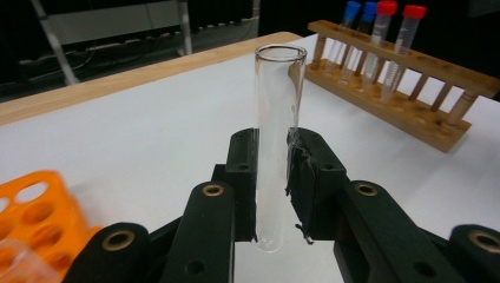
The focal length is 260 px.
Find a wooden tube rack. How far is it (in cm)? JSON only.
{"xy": [438, 126], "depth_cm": 32.0}
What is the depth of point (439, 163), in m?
0.29
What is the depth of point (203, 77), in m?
0.41
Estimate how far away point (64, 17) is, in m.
1.32
